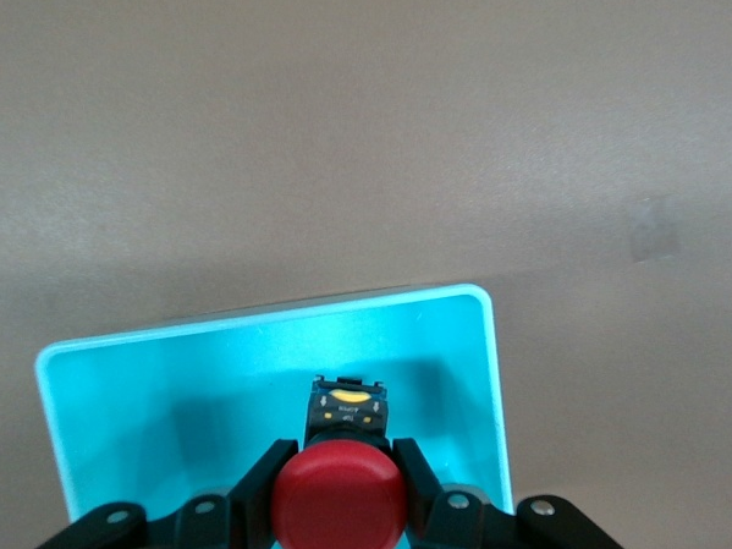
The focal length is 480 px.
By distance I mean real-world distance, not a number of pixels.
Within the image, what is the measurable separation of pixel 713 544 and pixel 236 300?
0.904 feet

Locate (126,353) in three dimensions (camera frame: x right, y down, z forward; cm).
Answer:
(-9.2, 3.0, 18.2)

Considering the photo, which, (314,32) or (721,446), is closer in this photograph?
(314,32)

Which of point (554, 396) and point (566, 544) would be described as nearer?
point (566, 544)

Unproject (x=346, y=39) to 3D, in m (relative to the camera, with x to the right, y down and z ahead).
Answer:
(-0.009, -0.103, 0.210)

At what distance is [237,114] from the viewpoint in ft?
0.689

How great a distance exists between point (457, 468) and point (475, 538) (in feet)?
0.388

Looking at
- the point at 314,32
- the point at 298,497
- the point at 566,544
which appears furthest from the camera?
the point at 314,32

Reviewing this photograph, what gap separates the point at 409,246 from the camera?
219 millimetres

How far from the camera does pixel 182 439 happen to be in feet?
0.711

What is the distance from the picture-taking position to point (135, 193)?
0.211 meters

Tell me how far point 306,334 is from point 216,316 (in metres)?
0.041

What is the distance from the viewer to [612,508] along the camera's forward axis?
236 millimetres

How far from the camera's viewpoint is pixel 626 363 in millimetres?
230

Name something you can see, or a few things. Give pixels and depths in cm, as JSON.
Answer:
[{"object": "cyan box", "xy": [493, 389], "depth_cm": 15.5}]

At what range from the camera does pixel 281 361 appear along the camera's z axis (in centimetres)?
22.0

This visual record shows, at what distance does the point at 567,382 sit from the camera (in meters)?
0.229

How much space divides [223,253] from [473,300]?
11.7cm
